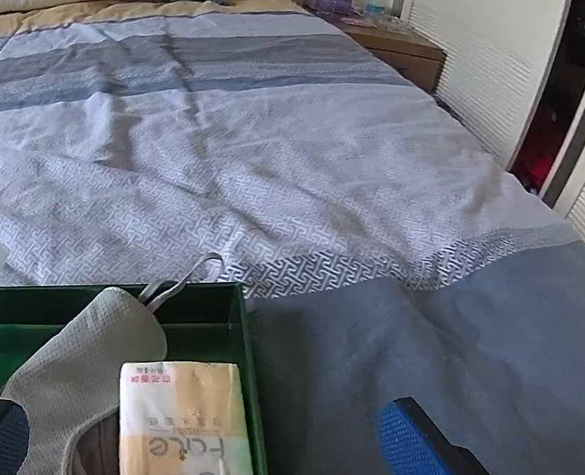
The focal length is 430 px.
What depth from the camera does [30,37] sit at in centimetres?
67.1

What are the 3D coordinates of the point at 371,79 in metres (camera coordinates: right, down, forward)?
(0.120, -0.226, 0.588)

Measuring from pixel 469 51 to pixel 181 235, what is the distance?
1392 mm

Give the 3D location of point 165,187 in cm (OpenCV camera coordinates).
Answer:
(-9.3, -3.8, 31.2)

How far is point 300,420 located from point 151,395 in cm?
7.1

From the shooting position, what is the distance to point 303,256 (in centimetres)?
27.5

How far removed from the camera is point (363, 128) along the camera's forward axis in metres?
0.446

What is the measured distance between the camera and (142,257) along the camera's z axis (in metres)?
0.260

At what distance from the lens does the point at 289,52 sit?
64.4cm

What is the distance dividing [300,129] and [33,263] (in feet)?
0.927

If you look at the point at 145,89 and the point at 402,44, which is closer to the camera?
the point at 145,89

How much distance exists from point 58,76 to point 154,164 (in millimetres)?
296

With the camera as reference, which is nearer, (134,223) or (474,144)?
(134,223)

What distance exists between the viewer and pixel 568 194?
1076mm

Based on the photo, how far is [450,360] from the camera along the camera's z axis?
24.0 centimetres

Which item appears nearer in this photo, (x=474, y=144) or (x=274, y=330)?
(x=274, y=330)

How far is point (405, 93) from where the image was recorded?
558mm

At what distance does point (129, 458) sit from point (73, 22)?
0.893 meters

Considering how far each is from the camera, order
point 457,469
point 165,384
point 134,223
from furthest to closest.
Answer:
point 134,223
point 165,384
point 457,469

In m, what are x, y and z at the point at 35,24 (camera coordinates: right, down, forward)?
(-0.532, -0.494, 0.747)

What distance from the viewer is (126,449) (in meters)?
0.143

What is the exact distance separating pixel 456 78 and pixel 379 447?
1473 mm

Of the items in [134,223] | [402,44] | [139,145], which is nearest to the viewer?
[134,223]
